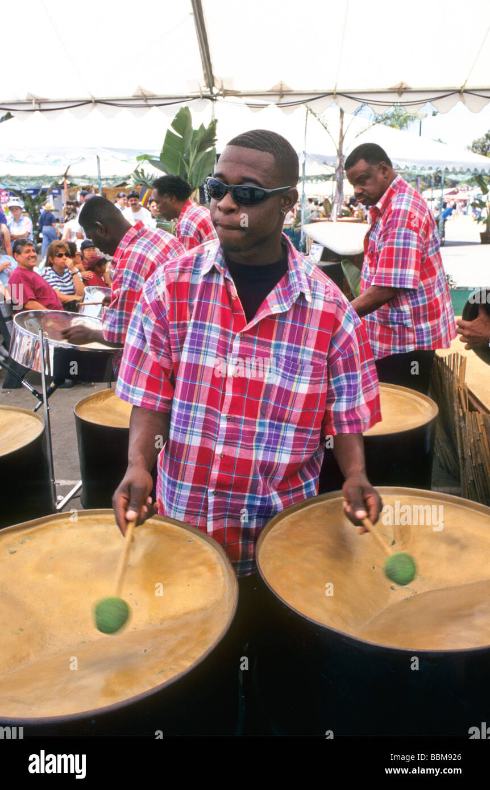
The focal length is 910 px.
Query: What depth does the camera see point 70,548 at? A rough figure will do. Use a full sentence.
Result: In camera coordinates, point 70,548 has a depth of 7 ft.
Query: between point 227,254 and the steel pan drum at 394,443 which is further from camera
Use a full sentence.
Result: From the camera's viewpoint, the farther of point 227,254 and the steel pan drum at 394,443 is the steel pan drum at 394,443.
Query: If I drew a straight line from the steel pan drum at 394,443 to point 70,548, how long would it be? A rough figure will do. Use a full sentence.
Result: Measured point to point, the steel pan drum at 394,443 and point 70,548 are 3 ft apart.
Query: Point 148,389 — depth? A rough figure will do. Use a full sentence.
Result: The z-distance from the camera to point 148,389 is 7 ft.
